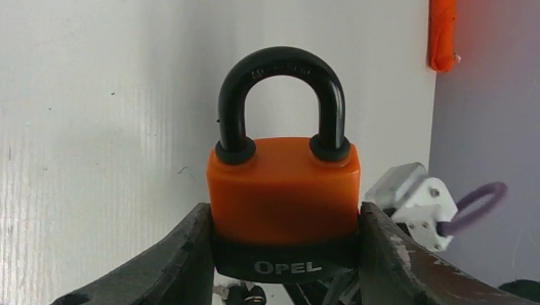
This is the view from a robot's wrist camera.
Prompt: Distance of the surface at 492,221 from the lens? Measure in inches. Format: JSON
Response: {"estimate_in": 29.6}

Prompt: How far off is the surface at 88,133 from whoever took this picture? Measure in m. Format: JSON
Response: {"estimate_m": 0.290}

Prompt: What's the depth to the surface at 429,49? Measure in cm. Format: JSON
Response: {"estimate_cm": 68.4}

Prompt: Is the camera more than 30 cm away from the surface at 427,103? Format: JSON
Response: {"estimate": true}

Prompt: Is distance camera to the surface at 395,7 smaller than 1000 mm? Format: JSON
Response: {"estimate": true}

